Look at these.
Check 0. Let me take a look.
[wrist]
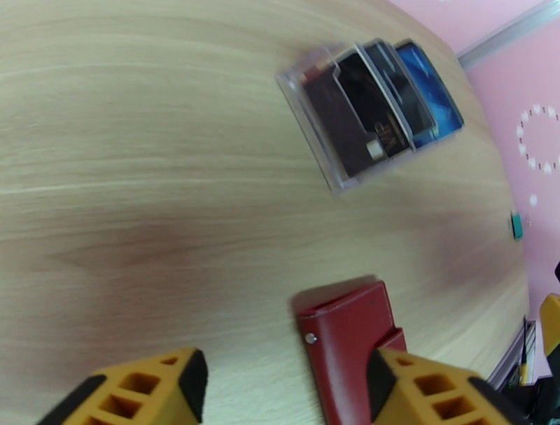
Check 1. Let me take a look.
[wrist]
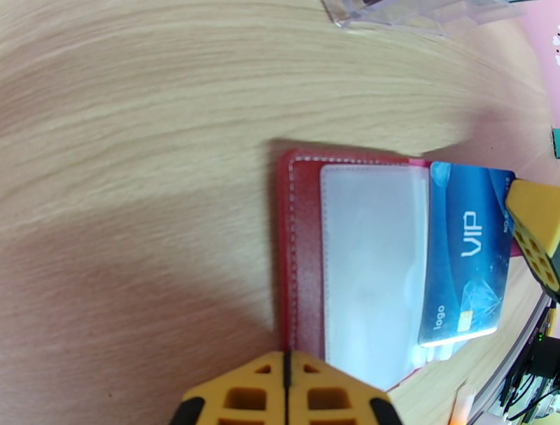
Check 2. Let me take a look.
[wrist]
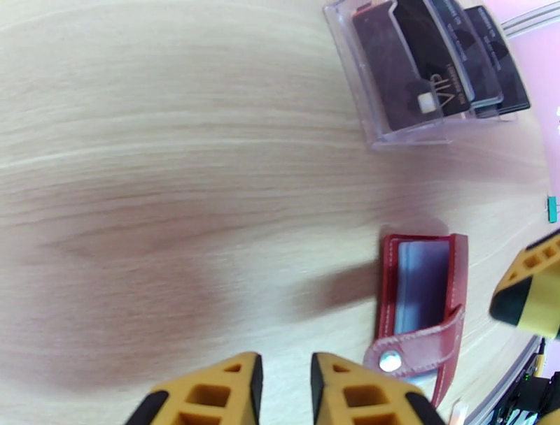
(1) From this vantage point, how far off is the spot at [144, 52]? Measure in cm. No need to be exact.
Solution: 11 cm
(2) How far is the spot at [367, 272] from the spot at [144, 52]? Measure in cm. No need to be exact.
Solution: 16 cm
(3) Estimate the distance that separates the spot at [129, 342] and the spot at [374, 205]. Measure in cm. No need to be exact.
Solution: 14 cm
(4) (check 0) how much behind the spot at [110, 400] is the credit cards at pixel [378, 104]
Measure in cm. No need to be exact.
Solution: 14 cm
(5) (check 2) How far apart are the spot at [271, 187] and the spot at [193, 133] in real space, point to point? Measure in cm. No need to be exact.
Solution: 4 cm
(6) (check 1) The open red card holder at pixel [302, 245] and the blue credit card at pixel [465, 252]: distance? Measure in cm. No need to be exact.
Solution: 8 cm
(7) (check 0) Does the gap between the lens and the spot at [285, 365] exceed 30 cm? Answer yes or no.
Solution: No
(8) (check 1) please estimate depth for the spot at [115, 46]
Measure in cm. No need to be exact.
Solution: 6 cm
